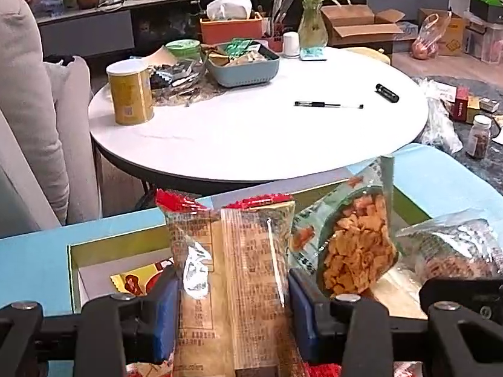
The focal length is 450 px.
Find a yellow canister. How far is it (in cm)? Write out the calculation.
Pixel: (128, 78)
Edges: (126, 60), (138, 124)
Size in pixels = sqrt((138 - 126)**2 + (124 - 60)**2) = 65 px
True size ~ 13.0 cm
Depth = focal length * true size / size in pixels = 450 * 13.0 / 65 = 90.0 cm
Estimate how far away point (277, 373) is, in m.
0.119
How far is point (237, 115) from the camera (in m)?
0.900
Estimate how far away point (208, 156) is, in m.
0.769
